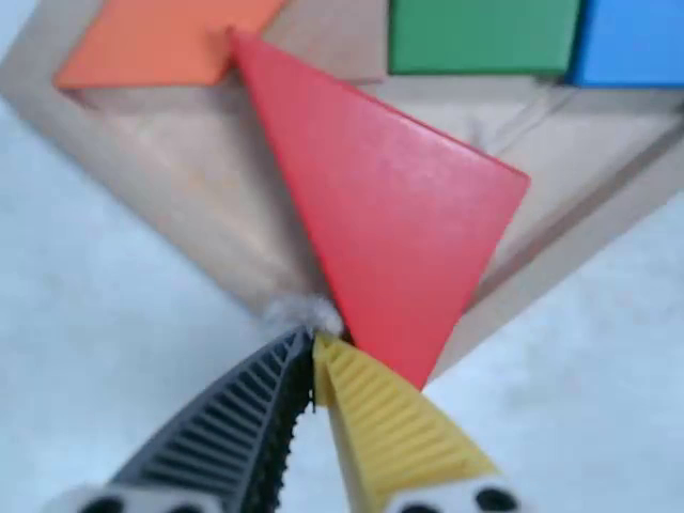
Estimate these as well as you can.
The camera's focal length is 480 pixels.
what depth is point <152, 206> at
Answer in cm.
~10.8 centimeters.

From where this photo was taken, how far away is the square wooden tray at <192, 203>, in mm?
~111 millimeters.

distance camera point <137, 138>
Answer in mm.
~106 millimeters.

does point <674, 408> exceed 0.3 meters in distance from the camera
No.

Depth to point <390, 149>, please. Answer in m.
~0.096 meters.

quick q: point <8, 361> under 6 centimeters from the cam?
No.

